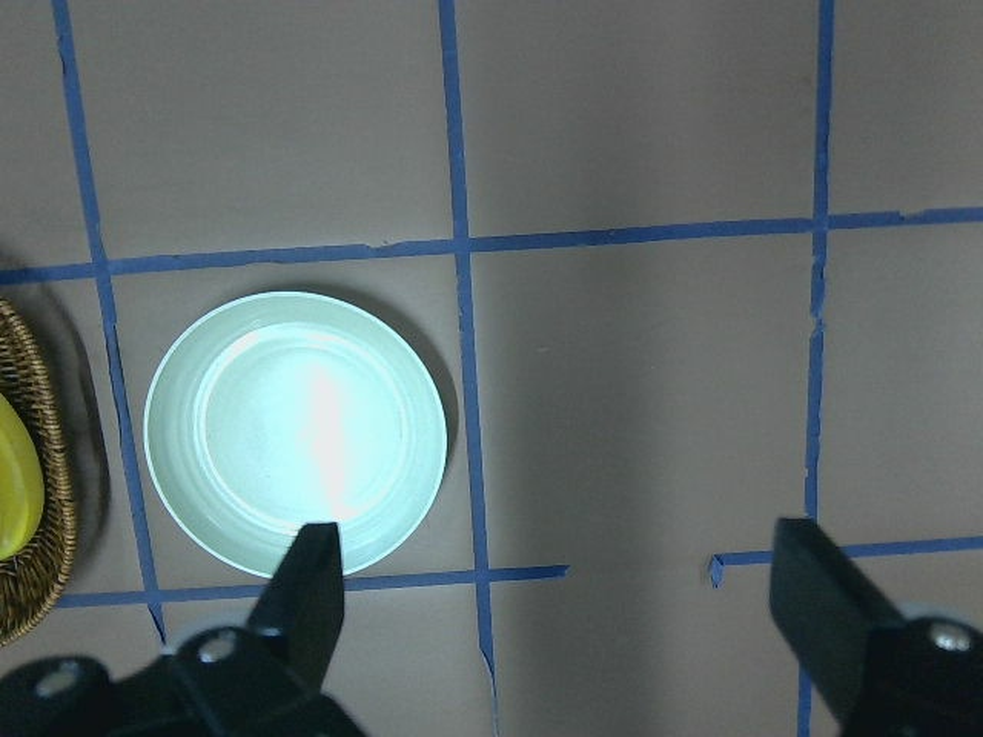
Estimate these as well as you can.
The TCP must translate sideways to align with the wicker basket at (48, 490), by thirteen inches to the left.
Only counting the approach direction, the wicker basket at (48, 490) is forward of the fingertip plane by twelve inches.
